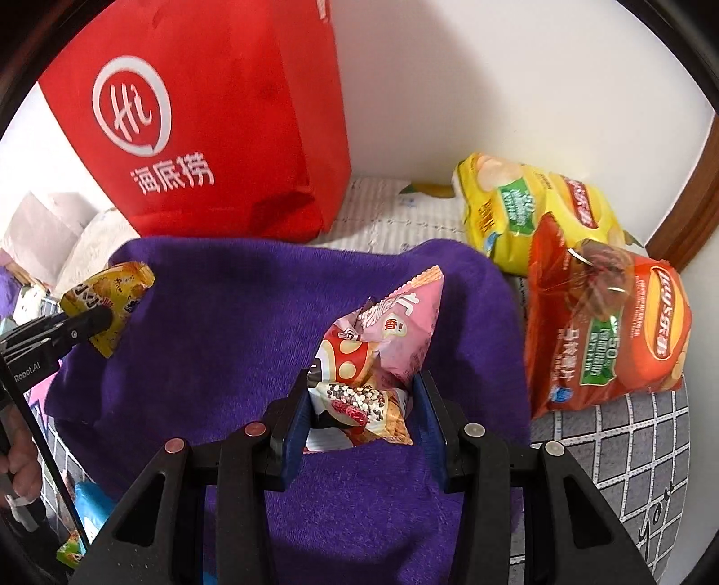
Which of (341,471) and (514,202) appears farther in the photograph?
(514,202)

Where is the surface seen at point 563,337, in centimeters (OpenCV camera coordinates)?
(10.7, 1.7, 12.1)

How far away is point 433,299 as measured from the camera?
0.123m

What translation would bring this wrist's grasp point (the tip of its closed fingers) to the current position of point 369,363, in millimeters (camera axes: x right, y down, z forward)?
(0, -14, -23)

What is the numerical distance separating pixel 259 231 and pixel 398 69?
181 millimetres

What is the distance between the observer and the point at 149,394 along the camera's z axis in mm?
156

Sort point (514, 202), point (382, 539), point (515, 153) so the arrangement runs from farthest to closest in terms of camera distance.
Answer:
point (515, 153)
point (514, 202)
point (382, 539)

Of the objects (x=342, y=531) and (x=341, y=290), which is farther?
(x=341, y=290)

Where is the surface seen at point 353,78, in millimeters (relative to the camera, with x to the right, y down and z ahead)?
(-10, -196, 180)

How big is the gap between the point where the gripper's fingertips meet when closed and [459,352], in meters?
0.051

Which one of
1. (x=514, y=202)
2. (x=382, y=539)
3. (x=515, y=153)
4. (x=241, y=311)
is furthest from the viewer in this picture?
(x=515, y=153)

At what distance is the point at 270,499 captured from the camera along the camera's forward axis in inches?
4.94

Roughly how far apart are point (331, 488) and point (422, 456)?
53mm

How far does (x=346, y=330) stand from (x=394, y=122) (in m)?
0.209

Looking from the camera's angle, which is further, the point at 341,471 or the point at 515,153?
the point at 515,153

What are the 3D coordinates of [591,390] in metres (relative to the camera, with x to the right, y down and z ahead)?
(0.138, 0.051, 0.120)

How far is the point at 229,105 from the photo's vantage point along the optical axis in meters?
0.104

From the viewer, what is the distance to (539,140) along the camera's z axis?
0.198 meters

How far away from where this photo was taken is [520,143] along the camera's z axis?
20.7cm

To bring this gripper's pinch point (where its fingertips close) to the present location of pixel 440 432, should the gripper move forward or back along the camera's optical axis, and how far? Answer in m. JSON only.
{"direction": "back", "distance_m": 0.053}

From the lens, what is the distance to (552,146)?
198 millimetres

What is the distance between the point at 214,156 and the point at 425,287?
0.481ft

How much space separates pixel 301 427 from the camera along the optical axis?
0.085 metres

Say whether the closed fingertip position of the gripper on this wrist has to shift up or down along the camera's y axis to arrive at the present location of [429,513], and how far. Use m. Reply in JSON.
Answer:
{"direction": "down", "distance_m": 0.076}

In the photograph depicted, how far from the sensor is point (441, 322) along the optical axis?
0.150 m

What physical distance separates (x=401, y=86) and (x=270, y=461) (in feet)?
0.878
